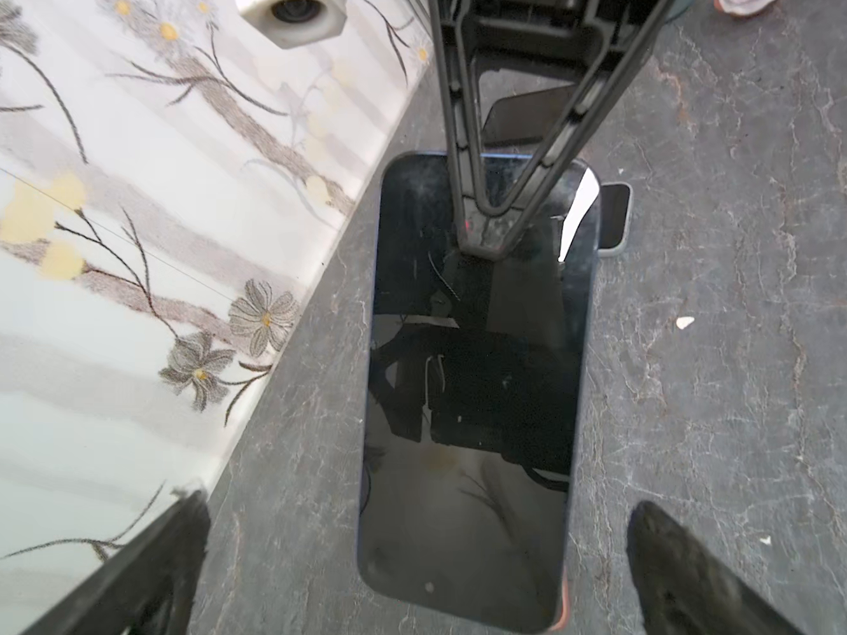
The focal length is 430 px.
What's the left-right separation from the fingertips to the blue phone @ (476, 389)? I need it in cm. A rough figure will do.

I'd say 2 centimetres right.

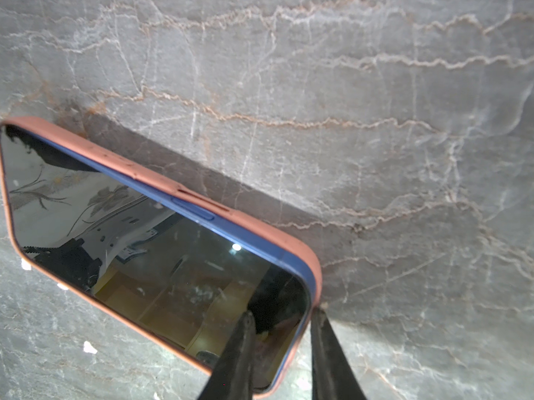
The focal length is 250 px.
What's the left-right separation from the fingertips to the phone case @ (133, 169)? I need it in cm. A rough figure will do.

I'd say 6 centimetres left.

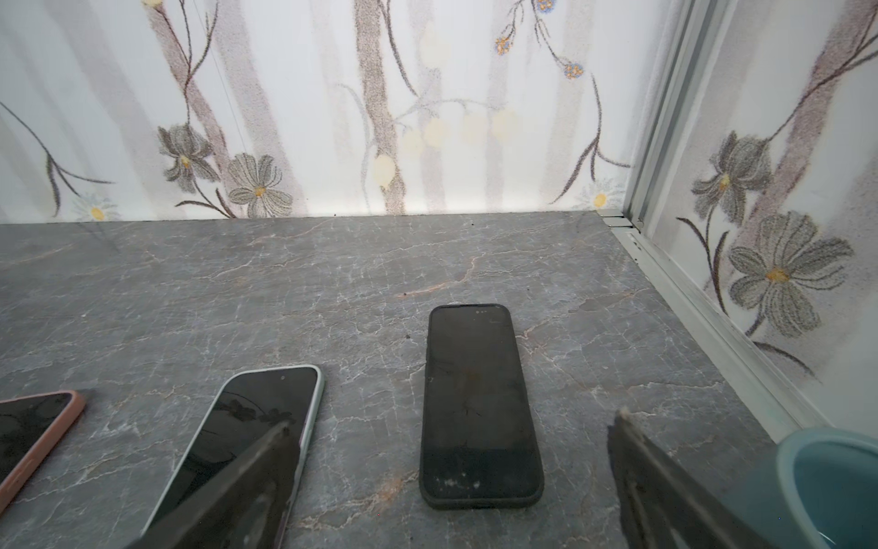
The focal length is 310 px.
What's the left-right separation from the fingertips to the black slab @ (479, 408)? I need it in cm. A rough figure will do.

I'd say 2 centimetres right.

